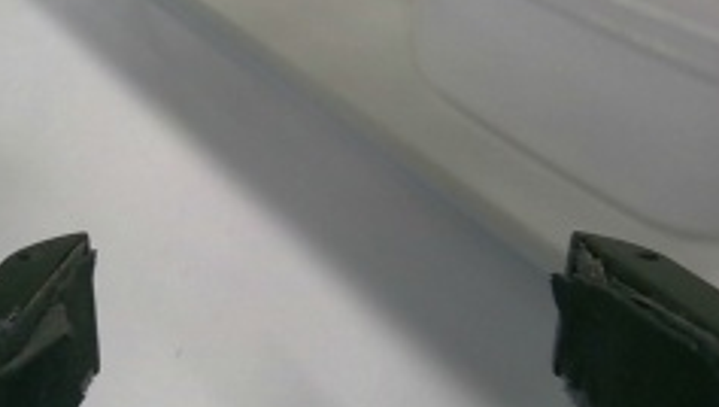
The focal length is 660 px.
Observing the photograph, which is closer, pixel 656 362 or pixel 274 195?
pixel 656 362

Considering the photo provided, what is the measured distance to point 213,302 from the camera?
0.193 metres

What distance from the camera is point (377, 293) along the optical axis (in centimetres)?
19.6

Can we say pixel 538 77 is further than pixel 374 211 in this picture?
No

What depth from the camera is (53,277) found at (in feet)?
0.262

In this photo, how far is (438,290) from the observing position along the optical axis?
197mm

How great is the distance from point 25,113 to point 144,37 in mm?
59

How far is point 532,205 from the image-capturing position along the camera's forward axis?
0.195 meters

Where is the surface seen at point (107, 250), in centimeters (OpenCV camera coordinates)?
(-8.2, 1.5, 20.5)

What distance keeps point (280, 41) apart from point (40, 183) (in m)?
0.101

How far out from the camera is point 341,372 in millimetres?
180

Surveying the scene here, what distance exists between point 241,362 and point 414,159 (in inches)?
3.27

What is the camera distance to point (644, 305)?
86 mm

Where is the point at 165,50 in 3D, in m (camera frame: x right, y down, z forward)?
(-0.081, -0.063, 0.268)

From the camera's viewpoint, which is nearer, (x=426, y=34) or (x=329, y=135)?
(x=426, y=34)

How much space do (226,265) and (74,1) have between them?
0.168 meters

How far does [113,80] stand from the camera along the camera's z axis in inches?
10.11
